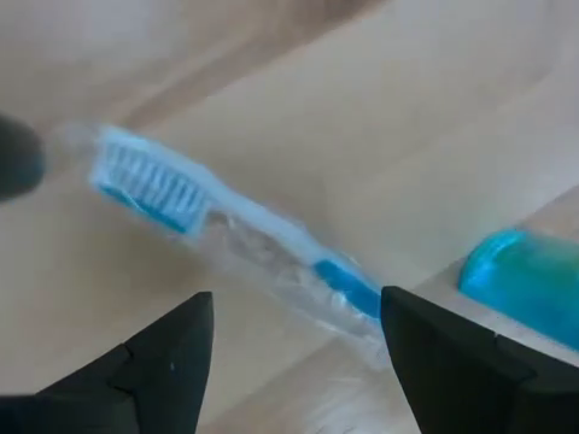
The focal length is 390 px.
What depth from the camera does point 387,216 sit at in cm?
12.6

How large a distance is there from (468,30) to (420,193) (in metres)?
0.05

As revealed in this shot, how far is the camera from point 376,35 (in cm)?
11.2

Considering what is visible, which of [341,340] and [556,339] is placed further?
[341,340]

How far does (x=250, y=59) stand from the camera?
0.10 m

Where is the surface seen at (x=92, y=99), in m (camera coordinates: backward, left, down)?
(-0.095, 0.049, -0.029)

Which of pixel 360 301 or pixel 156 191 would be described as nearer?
pixel 156 191

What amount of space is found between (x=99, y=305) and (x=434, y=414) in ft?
0.29

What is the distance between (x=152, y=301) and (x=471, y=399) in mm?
84

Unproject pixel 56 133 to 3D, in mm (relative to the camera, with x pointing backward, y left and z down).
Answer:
(-94, 59, -21)

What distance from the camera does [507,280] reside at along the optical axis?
12.7 cm

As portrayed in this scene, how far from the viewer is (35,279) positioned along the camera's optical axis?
101 millimetres

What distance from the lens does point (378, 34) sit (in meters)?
0.11

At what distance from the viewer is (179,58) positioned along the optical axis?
99 mm

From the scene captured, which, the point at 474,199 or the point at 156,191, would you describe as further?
the point at 474,199

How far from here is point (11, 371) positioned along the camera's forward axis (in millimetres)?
105

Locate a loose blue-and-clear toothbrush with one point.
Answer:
(253, 217)

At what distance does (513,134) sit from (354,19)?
0.07 m
